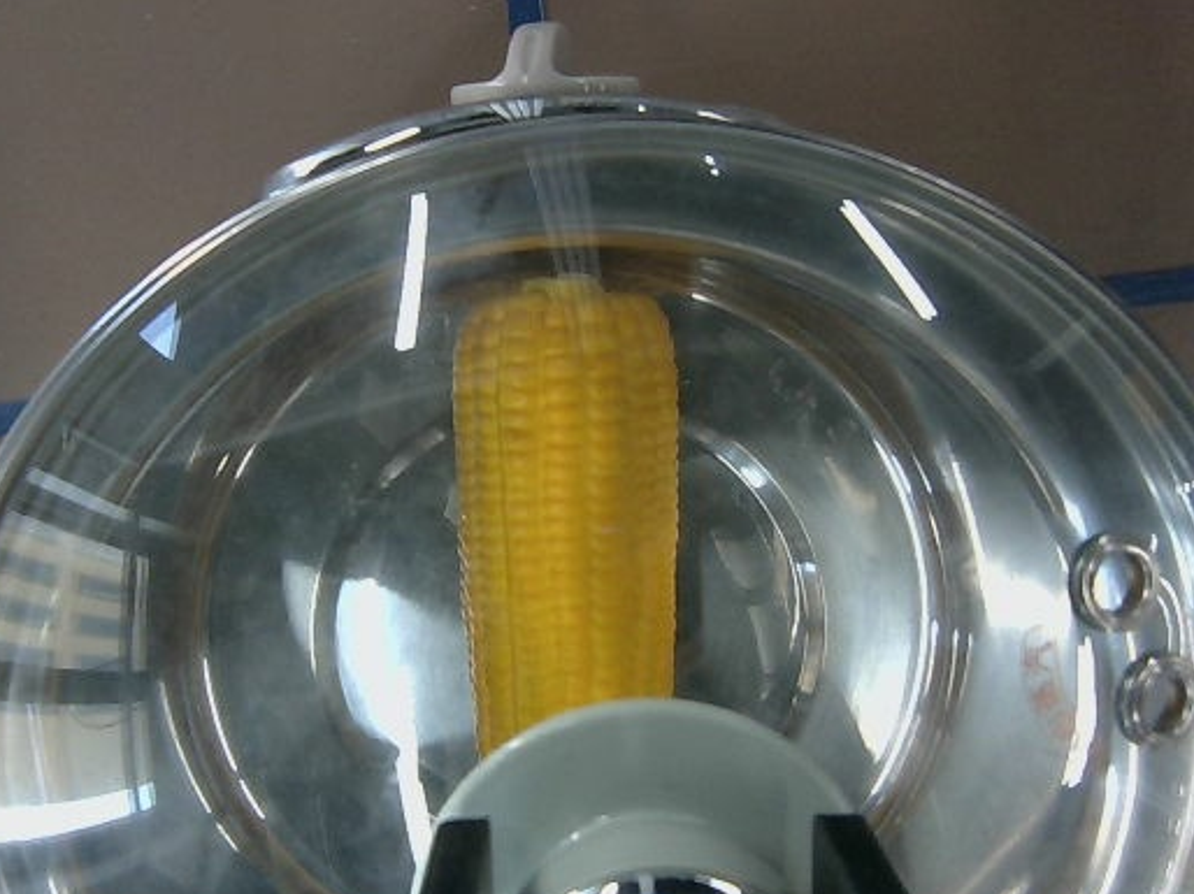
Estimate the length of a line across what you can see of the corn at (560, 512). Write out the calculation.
Actual size ≈ 4.8 cm
Edges: (461, 518), (677, 507)
Size in pixels = sqrt((677 - 461)^2 + (518 - 507)^2) = 216 px
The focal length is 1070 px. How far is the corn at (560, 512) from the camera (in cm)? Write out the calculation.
Distance = focal length * actual size / size in pixels = 1070 * 4.8 / 216 = 23.8 cm
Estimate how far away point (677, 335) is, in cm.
25.3
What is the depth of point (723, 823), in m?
0.150
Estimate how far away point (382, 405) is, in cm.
24.5
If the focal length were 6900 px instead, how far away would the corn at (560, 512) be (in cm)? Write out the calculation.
Distance = focal length * actual size / size in pixels = 6900 * 4.8 / 216 = 153.3 cm
